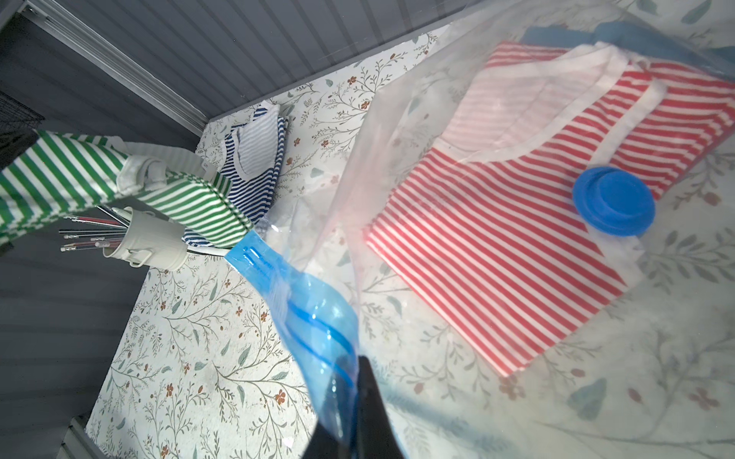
Query: Tell me if point (419, 44) is nearer to the camera than 100 centimeters.
Options: No | Yes
Result: Yes
Query: Could you estimate how far point (502, 382) is from the camera?
Options: 10.7 centimeters | 22.2 centimeters | 31.8 centimeters | 15.4 centimeters
Result: 22.2 centimeters
Query: What distance is there between point (555, 170) and point (54, 64)?
Options: 91.4 centimeters | 61.9 centimeters
Result: 91.4 centimeters
Query: Say the depth of point (84, 411).
Options: 35.1 centimeters | 140.2 centimeters | 55.7 centimeters | 88.4 centimeters
Result: 55.7 centimeters
Query: 20 centimeters — is point (54, 64) closer than that to the camera?
Options: No | Yes
Result: No
